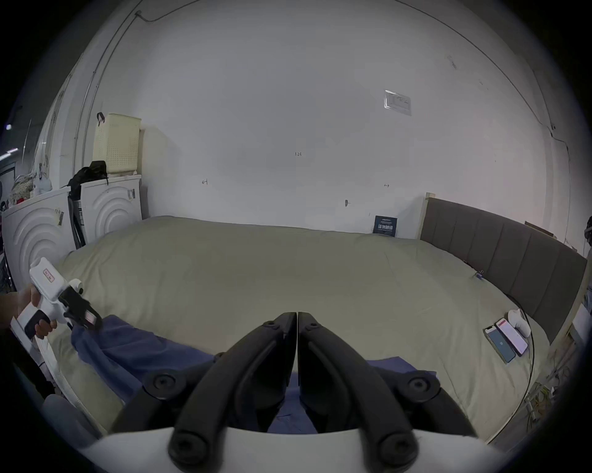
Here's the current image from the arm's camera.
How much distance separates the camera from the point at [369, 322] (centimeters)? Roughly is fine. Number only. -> 34
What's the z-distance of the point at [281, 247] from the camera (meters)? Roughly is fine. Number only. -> 0.74
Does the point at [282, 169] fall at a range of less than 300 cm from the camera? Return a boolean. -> true
